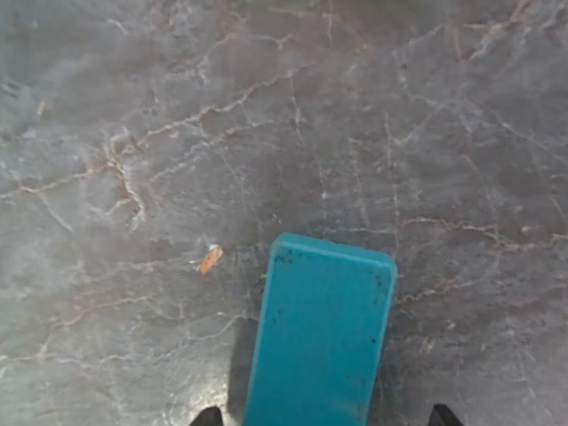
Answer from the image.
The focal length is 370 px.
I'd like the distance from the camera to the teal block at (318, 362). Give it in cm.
About 8.6 centimetres from the camera.
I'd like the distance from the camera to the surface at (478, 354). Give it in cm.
About 9.5 centimetres from the camera.
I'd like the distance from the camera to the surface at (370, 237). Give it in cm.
About 9.6 centimetres from the camera.
